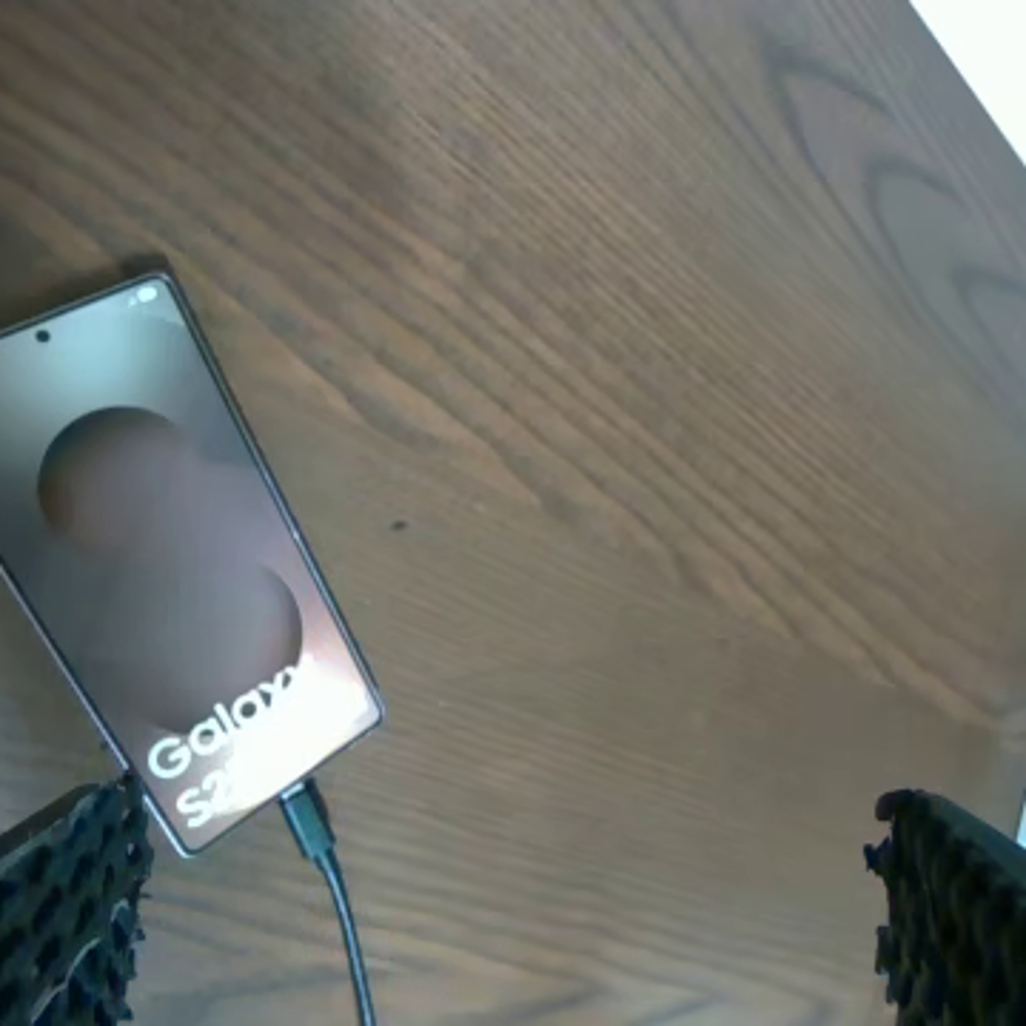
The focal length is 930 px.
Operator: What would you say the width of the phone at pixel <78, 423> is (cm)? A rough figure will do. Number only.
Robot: 8
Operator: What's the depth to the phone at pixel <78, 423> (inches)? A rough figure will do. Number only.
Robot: 10
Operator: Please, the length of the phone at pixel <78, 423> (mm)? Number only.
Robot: 159
